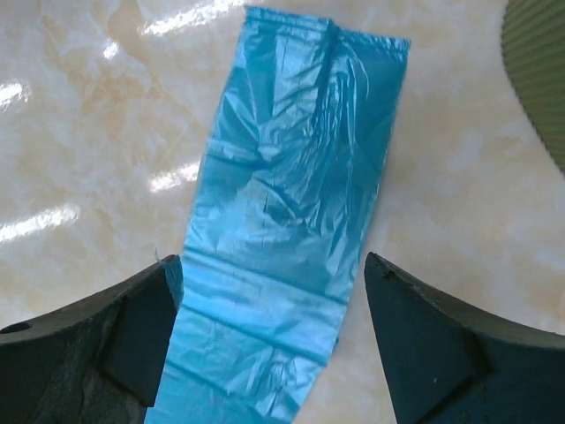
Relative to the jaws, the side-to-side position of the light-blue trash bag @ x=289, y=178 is 0.3 in to the right.
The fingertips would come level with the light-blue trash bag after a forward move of 2.9 in.
